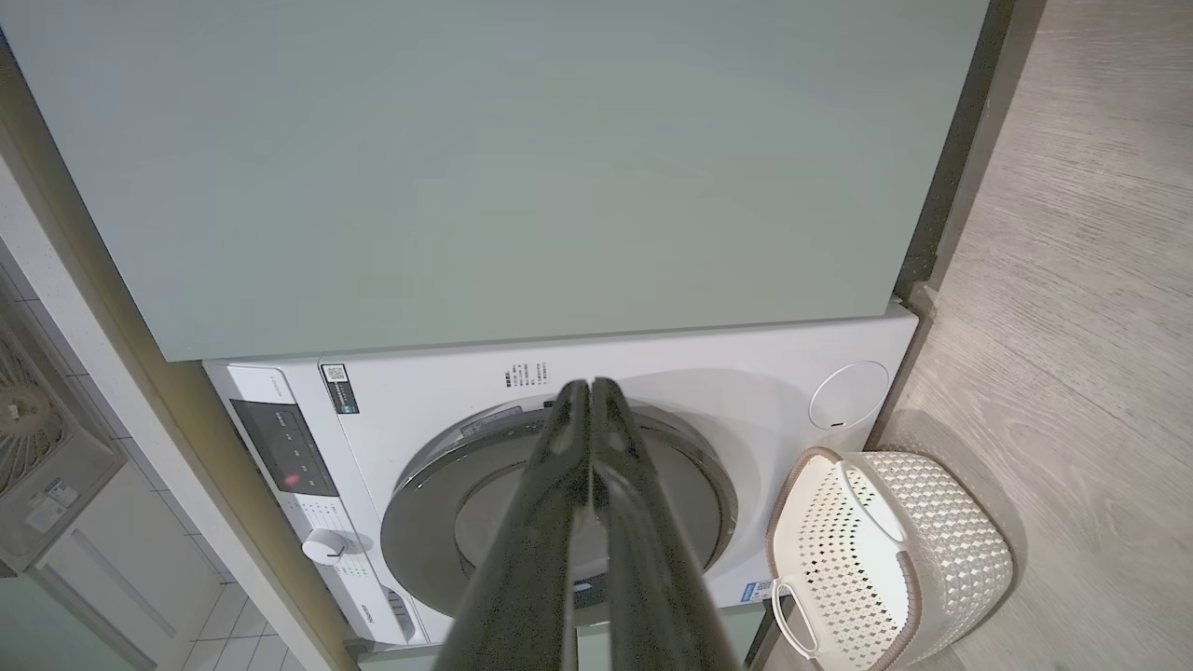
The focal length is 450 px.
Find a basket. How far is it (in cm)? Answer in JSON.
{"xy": [940, 551], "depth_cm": 43.9}
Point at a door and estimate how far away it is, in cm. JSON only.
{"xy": [430, 503], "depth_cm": 55.6}
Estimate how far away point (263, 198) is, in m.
0.373
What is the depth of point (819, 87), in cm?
39.6
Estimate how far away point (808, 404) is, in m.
0.588
